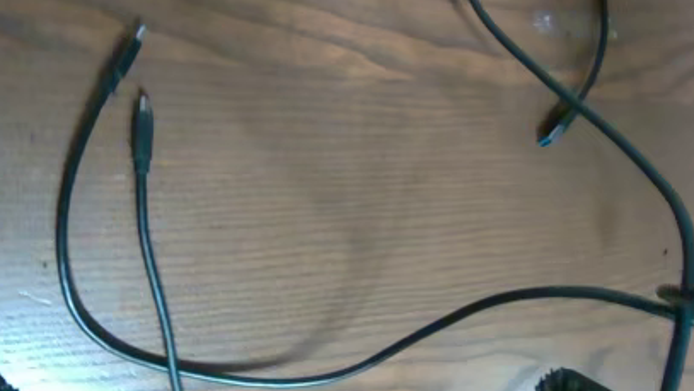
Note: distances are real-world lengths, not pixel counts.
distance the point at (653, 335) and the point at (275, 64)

It's about 37.0 centimeters.

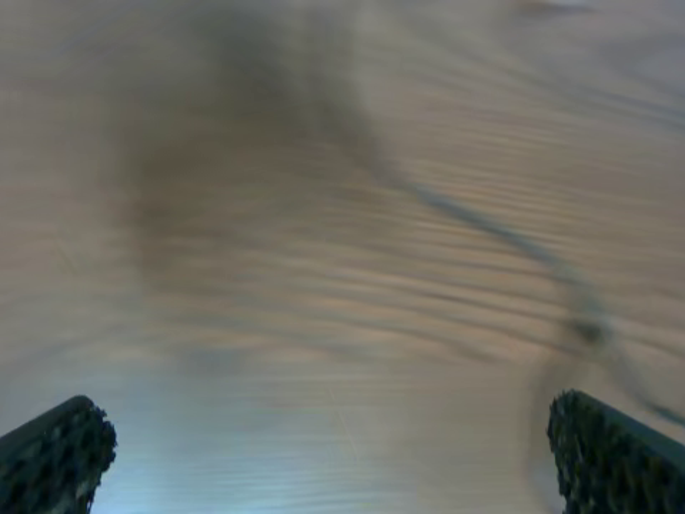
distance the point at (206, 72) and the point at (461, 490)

It's about 30.4 centimeters.

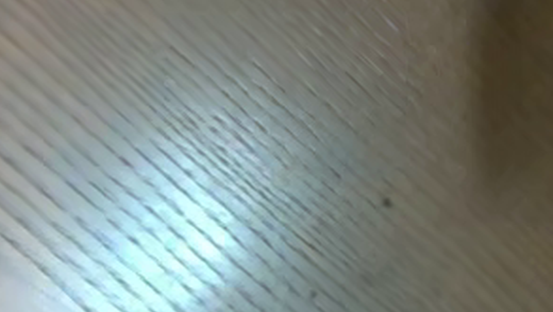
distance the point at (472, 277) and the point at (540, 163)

It's about 4.3 centimeters.

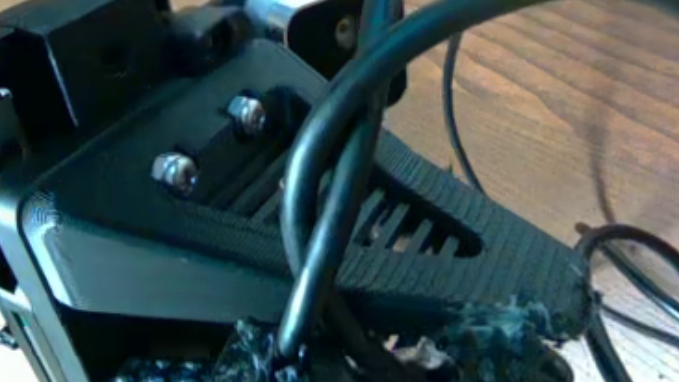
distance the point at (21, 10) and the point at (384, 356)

It's about 8.4 centimeters.

